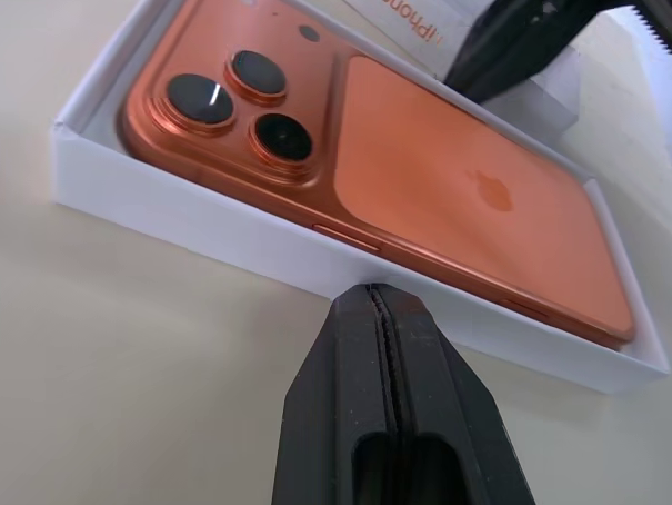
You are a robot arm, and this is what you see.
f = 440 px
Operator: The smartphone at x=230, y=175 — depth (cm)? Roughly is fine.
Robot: 9 cm.
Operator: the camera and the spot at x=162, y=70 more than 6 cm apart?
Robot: Yes.
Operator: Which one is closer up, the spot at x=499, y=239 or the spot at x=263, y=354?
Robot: The spot at x=263, y=354.
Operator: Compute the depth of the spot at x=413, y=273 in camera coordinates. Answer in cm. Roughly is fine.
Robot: 10 cm.
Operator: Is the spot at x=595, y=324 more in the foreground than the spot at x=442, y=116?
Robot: Yes.
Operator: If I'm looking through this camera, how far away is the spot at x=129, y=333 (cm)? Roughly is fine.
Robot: 9 cm.
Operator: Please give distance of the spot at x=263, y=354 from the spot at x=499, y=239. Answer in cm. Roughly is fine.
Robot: 7 cm.
